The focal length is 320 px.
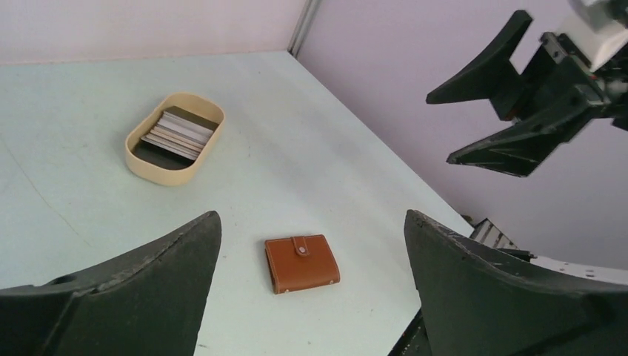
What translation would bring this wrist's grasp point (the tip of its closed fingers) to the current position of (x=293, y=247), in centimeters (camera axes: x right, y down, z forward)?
(-3.1, 8.4, 32.6)

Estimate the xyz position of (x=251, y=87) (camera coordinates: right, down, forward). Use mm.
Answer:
(-148, -210, 731)

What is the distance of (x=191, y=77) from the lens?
0.665 m

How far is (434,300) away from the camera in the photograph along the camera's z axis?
11.2 centimetres

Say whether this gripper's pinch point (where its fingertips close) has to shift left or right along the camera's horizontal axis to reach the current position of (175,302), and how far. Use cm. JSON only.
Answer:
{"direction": "left", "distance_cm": 4.3}

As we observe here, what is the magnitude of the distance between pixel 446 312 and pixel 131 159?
0.460m

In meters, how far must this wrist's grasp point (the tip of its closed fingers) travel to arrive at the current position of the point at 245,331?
0.307

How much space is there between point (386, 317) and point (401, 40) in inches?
24.64

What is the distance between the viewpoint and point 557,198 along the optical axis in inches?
26.45

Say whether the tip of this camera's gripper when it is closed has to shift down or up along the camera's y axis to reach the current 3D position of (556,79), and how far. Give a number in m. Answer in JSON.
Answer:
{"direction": "up", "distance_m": 0.109}

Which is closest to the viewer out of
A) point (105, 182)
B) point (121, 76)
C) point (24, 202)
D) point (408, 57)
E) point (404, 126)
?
point (24, 202)

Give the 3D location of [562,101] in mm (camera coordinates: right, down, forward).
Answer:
(209, -66, 267)

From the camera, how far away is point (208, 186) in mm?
506

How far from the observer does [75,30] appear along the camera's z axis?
0.528m

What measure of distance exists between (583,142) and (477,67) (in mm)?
441

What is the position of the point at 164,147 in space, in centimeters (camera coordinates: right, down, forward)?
(-23.2, -4.9, 48.7)

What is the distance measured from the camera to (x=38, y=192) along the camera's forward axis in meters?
0.395

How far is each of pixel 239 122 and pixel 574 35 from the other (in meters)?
0.521

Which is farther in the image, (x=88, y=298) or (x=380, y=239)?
(x=380, y=239)

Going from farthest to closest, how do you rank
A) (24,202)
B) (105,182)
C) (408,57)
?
(408,57), (105,182), (24,202)

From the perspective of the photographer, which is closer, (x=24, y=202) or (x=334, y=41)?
(x=24, y=202)

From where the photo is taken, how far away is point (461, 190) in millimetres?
800

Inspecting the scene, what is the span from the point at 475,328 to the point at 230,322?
1.201 feet

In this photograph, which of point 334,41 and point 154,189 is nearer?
point 154,189

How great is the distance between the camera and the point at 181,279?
104 millimetres

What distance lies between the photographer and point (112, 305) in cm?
6.9

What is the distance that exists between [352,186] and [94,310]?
600 millimetres
